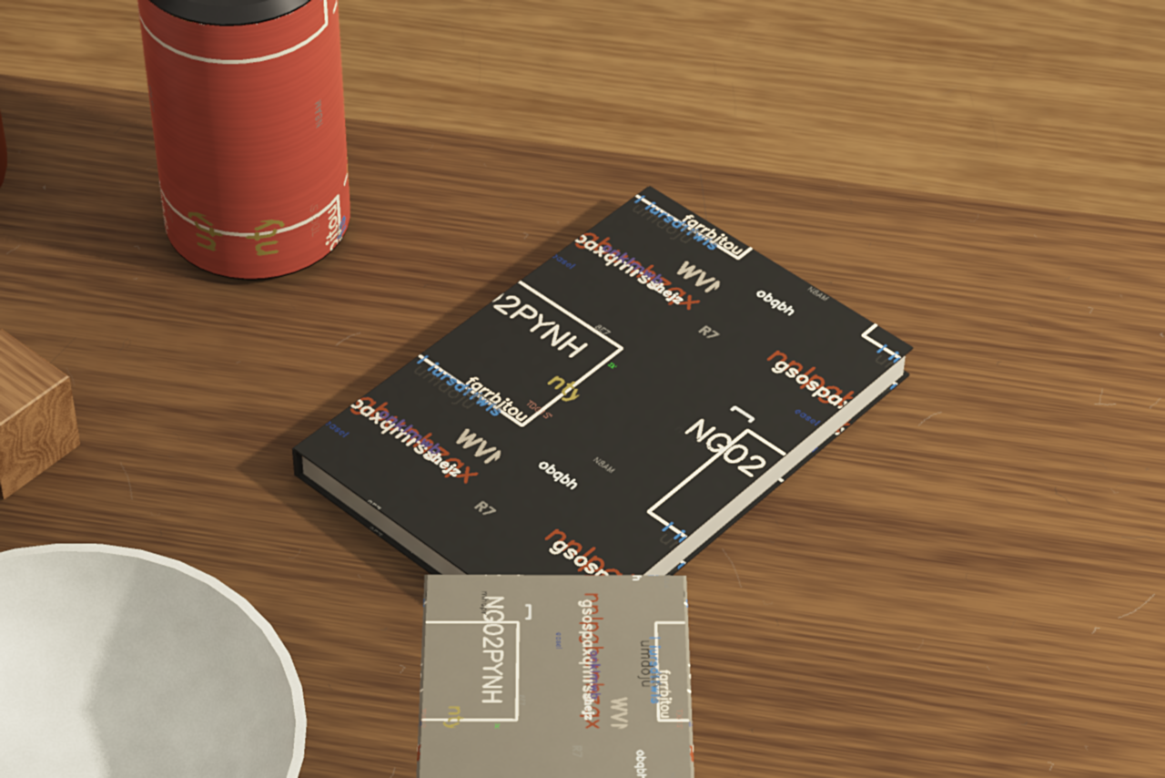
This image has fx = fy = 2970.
- Is the distance from the camera to the surface at column 769, row 767 greater than the distance to the surface at column 1051, row 120? Return JSON.
- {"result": false}
- Determine whether the book at column 605, row 406 is positioned farther from the camera than the surface at column 355, row 113. Return JSON.
- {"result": false}
- Looking at this photo, is the surface at column 231, row 173 farther from the camera than the surface at column 638, row 615? Return JSON.
- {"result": true}
- From the camera, how far is the surface at column 133, row 343? (Unit: inches) Return JSON.
- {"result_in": 40}
- So how far is the surface at column 355, row 113 from the book at column 605, row 406? (Unit: inches) Return JSON.
- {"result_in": 58}
